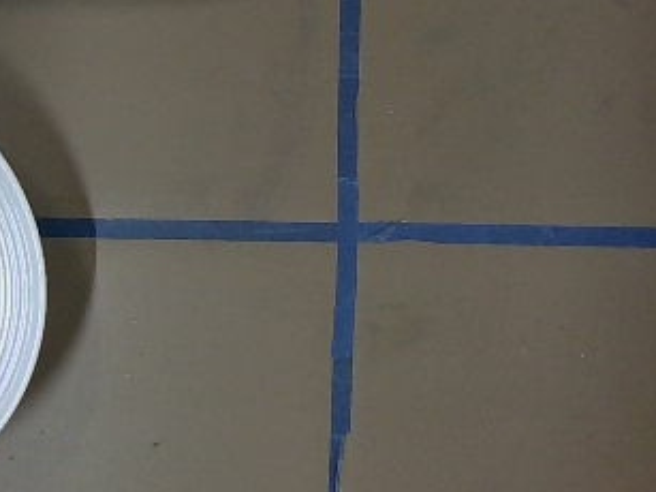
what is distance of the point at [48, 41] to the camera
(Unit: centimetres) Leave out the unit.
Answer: 47.2
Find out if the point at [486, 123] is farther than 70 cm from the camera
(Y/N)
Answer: N
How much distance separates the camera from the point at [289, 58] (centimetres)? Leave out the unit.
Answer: 48.0
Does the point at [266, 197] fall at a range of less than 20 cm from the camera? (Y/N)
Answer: N
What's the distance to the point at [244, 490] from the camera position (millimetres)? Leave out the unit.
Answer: 514
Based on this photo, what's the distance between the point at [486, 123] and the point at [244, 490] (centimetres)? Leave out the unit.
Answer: 22.2
